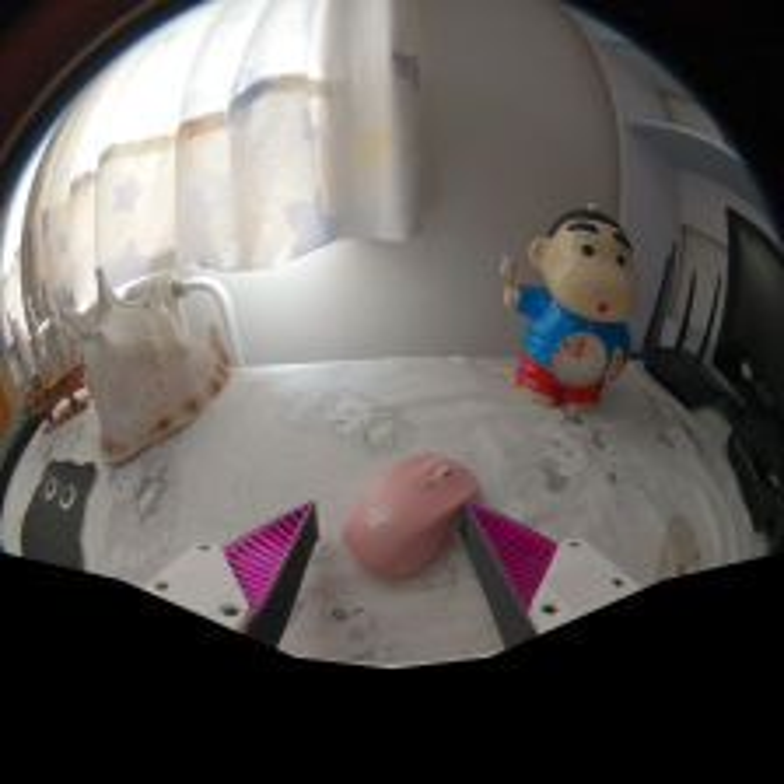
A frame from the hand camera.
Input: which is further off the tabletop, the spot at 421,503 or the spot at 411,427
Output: spot at 421,503
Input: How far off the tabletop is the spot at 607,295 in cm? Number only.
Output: 14.6
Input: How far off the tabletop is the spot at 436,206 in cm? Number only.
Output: 18.8
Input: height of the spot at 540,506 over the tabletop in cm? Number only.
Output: 0.0
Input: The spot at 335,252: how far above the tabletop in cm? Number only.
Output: 9.3
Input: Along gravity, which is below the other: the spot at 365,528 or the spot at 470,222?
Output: spot at 365,528
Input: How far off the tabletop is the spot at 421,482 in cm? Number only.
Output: 2.9
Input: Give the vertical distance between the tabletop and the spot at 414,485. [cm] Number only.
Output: 2.9
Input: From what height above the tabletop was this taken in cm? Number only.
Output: 19.9
